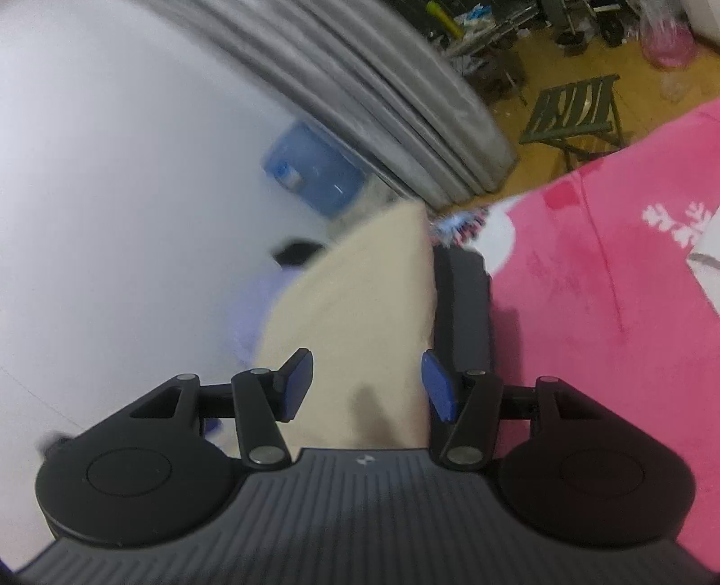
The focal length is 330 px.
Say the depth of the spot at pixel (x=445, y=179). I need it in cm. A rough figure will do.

About 140 centimeters.

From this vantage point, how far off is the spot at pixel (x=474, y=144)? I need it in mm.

It's roughly 1257 millimeters from the lens.

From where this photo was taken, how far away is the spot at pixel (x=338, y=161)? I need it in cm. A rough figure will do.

That's 133 centimeters.

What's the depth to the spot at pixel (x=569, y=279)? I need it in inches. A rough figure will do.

Close to 11 inches.

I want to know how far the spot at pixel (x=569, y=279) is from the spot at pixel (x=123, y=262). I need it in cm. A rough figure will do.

The distance is about 115 centimeters.

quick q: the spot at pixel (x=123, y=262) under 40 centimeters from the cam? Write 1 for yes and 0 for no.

0

